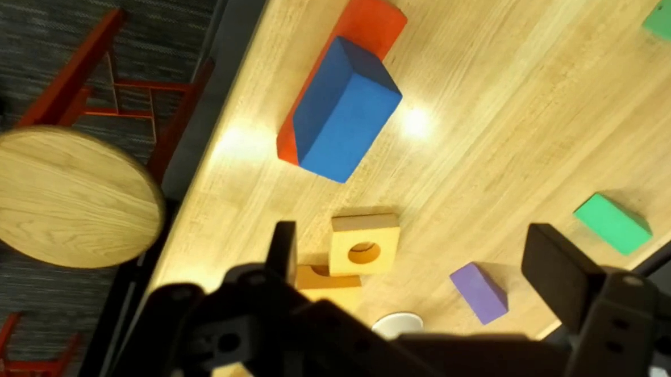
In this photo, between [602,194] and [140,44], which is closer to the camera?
[602,194]

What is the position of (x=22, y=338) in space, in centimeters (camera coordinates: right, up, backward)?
(-148.7, -71.2, -197.3)

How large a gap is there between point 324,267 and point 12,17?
49.61 inches

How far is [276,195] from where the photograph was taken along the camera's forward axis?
433 millimetres

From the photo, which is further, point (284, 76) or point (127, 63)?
point (127, 63)

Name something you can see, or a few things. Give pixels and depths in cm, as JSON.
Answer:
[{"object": "blue block", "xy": [349, 115], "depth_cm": 26.2}, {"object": "purple block", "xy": [479, 293], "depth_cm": 53.4}, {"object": "orange block", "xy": [369, 22], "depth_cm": 30.6}]

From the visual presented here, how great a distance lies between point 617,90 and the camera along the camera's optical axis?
0.404 metres

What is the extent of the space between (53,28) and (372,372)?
1.492m

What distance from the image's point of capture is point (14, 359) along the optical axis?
6.781 ft

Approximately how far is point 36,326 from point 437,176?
2212mm

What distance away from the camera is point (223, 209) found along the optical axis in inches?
17.17

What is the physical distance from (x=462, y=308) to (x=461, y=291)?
65 mm

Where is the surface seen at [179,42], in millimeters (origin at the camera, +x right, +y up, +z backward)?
(-481, 452, -1291)

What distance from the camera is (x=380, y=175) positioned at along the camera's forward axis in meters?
0.432

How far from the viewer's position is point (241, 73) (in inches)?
14.31

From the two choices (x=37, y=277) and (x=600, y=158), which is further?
(x=37, y=277)

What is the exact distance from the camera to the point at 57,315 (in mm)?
1898

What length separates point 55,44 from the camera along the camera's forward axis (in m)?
1.240
